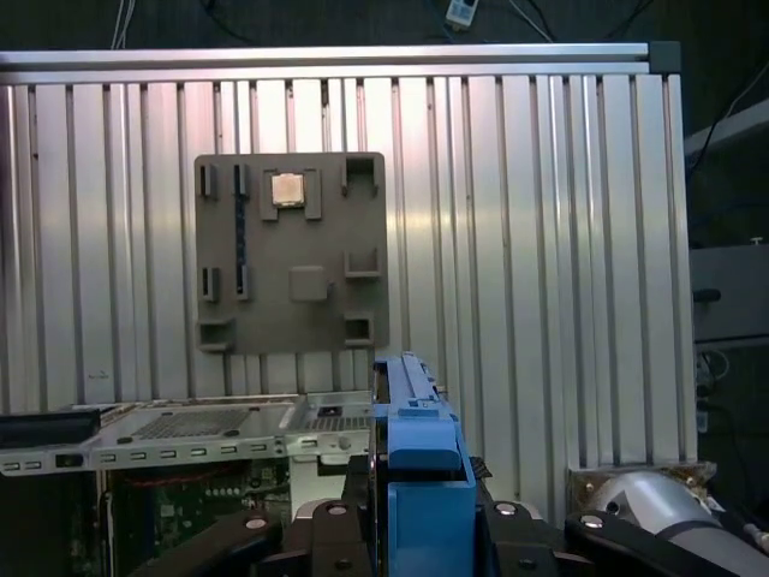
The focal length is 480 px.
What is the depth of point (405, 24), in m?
1.383
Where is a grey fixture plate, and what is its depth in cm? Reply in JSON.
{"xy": [292, 231], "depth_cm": 52.1}
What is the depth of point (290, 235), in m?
0.521
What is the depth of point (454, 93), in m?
0.543
